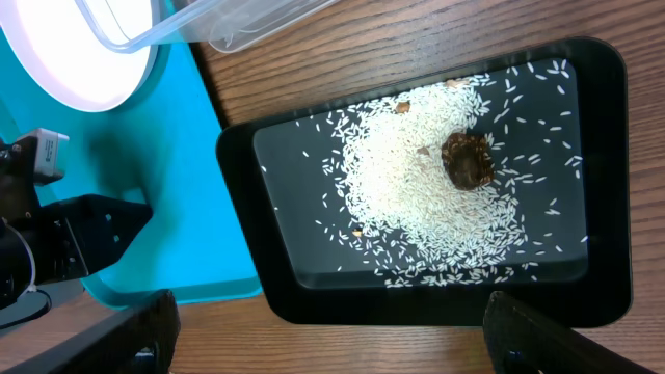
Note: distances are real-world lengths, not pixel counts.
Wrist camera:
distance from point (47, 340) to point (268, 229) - 53.0 cm.
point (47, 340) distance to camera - 56.2 cm.
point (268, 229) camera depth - 31.9 cm.
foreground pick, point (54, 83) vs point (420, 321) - Point (420, 321).
